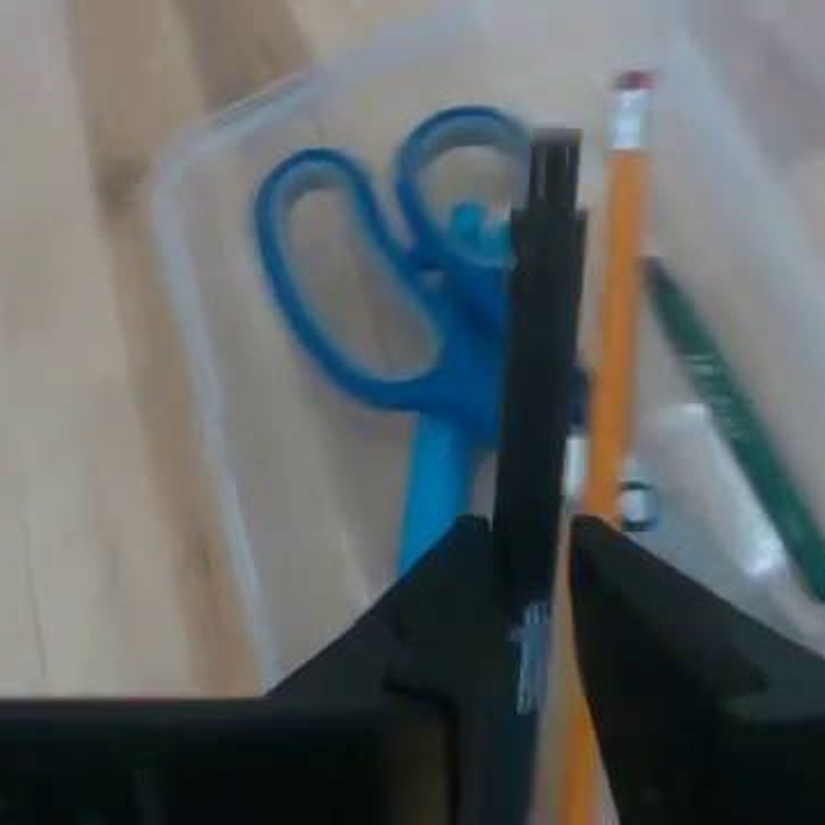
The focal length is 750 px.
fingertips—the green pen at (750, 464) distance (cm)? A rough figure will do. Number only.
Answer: 8
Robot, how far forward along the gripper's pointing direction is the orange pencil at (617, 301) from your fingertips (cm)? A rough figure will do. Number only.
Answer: 7
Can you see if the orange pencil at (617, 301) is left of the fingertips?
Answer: no
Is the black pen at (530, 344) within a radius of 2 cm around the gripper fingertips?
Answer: no
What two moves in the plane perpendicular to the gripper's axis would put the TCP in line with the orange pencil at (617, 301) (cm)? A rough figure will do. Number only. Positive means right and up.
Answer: 3, 2
